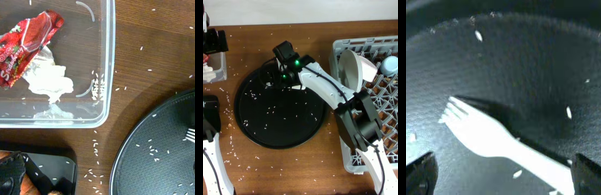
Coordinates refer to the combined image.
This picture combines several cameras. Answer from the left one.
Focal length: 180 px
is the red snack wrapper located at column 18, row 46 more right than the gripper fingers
No.
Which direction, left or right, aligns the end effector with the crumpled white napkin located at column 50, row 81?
Left.
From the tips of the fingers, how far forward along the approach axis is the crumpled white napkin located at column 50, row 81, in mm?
Approximately 173 millimetres.
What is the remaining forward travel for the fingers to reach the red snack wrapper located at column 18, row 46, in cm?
Approximately 17.6 centimetres.
